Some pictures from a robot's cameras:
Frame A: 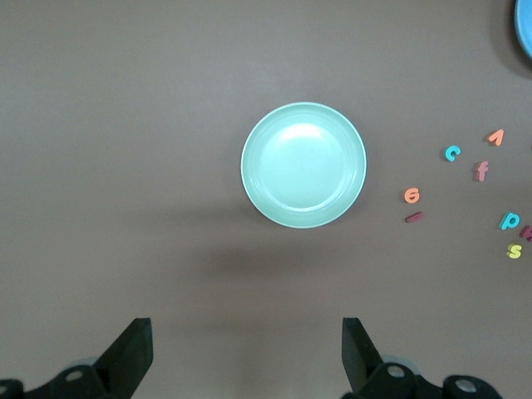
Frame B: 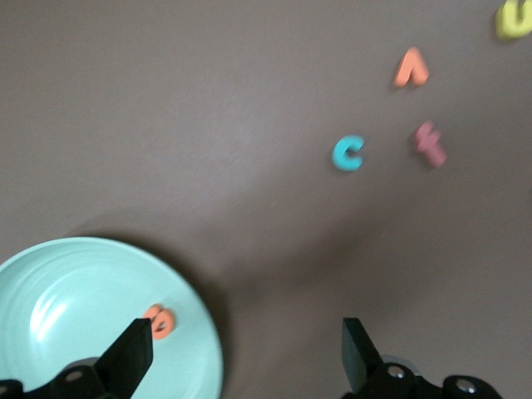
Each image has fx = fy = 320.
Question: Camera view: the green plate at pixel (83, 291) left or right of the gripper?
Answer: Left

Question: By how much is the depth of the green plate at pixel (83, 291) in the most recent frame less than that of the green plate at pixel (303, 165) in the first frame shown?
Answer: 27.0 cm

